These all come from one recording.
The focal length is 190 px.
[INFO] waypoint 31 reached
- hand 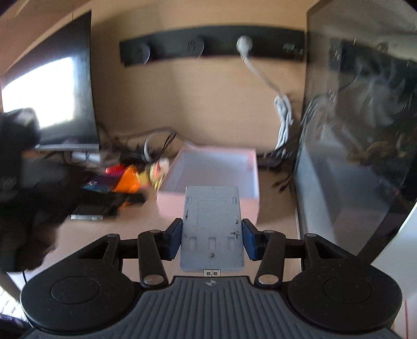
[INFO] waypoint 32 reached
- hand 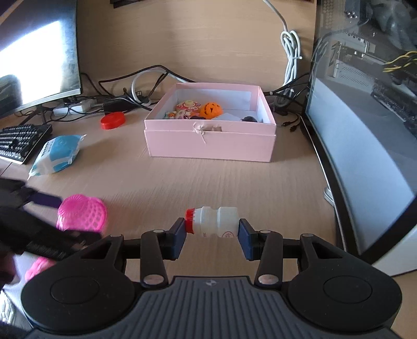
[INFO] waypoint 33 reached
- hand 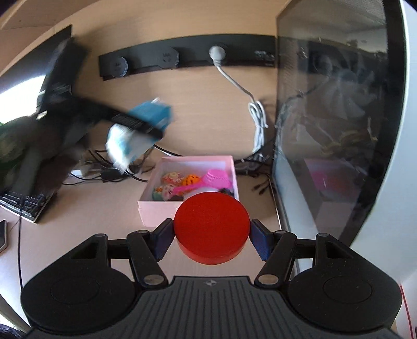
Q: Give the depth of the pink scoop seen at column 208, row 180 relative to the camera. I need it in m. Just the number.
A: 0.485
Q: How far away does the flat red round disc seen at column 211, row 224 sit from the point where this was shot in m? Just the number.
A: 0.118
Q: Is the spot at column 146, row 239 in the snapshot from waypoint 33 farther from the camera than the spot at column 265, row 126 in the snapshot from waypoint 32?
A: No
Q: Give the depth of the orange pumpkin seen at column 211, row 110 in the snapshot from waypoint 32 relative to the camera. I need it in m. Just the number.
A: 0.390
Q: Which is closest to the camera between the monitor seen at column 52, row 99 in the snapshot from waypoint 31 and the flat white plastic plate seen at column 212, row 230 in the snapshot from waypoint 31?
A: flat white plastic plate
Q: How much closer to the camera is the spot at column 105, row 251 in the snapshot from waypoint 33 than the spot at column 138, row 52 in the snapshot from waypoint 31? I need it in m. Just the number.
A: 0.347
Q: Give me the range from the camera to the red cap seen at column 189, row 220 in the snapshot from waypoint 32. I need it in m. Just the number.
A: 0.130
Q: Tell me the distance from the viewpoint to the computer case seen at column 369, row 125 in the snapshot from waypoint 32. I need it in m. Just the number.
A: 0.153
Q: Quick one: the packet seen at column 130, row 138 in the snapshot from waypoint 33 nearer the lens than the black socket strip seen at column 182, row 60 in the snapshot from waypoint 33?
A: Yes
